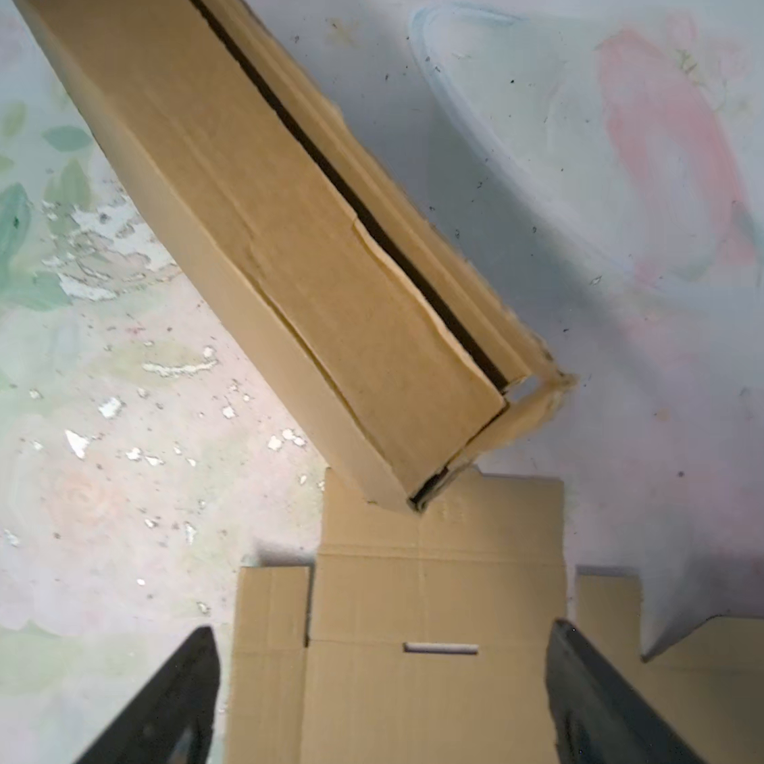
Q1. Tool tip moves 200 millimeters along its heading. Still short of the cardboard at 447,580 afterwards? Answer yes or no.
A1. No

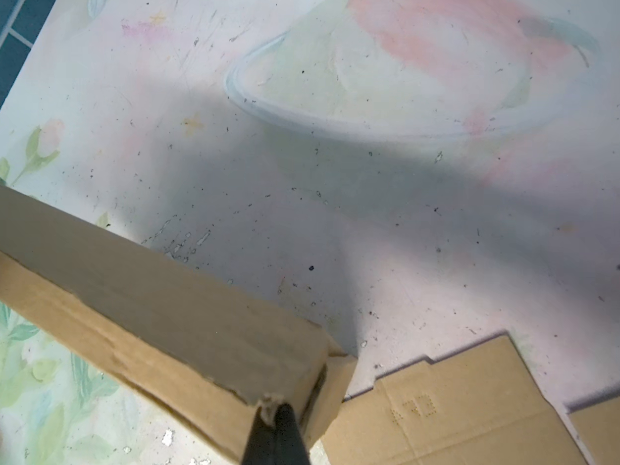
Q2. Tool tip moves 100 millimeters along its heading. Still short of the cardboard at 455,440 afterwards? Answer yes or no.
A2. No

